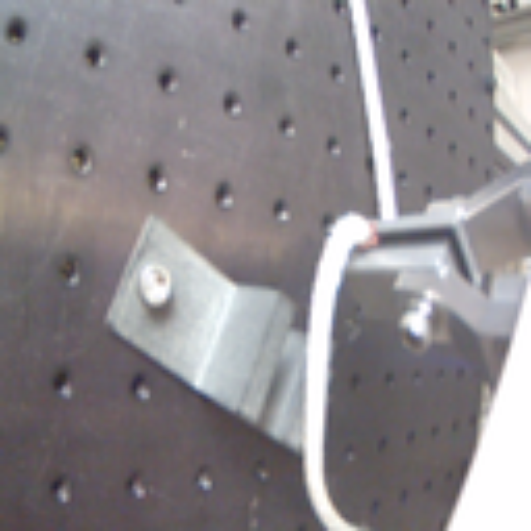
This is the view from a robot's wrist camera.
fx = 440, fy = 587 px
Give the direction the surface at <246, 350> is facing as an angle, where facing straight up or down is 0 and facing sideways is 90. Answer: Around 89 deg
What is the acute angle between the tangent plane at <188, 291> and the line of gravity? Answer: Around 90 deg
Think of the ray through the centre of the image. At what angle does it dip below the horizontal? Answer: Around 54 deg
